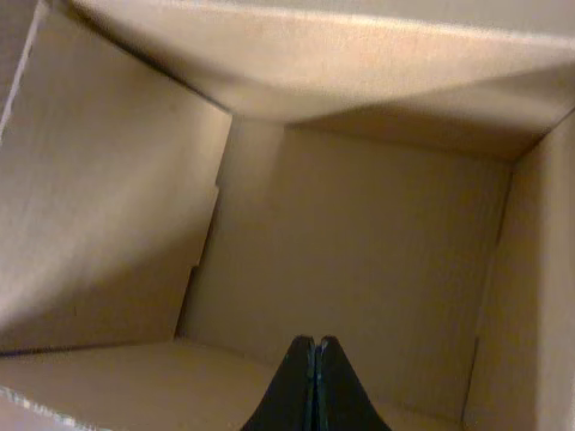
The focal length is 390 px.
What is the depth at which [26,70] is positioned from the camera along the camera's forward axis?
14.1 cm

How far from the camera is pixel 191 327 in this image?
24.9cm

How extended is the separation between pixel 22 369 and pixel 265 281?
123 millimetres

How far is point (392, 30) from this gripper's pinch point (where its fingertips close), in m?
0.09

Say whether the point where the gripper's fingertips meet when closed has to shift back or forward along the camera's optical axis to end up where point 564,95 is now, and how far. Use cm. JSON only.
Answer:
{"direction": "forward", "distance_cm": 1.9}

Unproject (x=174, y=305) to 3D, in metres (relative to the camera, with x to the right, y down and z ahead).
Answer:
(-0.065, 0.052, 0.231)

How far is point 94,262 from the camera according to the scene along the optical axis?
0.590 ft

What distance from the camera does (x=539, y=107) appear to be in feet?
0.41

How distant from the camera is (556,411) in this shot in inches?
3.87

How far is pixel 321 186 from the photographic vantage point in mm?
223

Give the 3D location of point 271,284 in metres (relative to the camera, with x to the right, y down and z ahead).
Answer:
(-0.009, 0.042, 0.238)

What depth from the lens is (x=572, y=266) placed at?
0.340 feet

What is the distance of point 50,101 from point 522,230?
0.19m

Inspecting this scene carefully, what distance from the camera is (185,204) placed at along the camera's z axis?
219 mm

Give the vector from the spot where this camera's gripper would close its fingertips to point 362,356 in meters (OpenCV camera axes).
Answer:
(0.035, 0.047, 0.125)

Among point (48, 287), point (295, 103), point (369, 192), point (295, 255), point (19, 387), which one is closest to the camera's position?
point (19, 387)

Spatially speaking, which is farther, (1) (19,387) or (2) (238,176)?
(2) (238,176)

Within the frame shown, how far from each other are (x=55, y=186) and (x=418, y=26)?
0.14m

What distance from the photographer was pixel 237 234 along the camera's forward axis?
0.25m

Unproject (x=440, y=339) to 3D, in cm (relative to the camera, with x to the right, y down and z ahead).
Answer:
(8.4, 6.8, 20.6)

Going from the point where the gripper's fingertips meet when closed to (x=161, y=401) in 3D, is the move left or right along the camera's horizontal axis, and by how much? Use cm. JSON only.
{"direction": "left", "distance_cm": 5.5}

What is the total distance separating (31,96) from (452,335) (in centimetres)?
21.7

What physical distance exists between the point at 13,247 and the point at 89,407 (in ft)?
0.21

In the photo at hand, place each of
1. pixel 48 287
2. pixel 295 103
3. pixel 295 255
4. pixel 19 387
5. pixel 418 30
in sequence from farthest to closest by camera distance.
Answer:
pixel 295 255 > pixel 295 103 > pixel 48 287 > pixel 19 387 > pixel 418 30

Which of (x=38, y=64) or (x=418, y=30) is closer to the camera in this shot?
(x=418, y=30)

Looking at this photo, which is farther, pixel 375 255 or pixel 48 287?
pixel 375 255

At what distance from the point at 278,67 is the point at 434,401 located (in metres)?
0.19
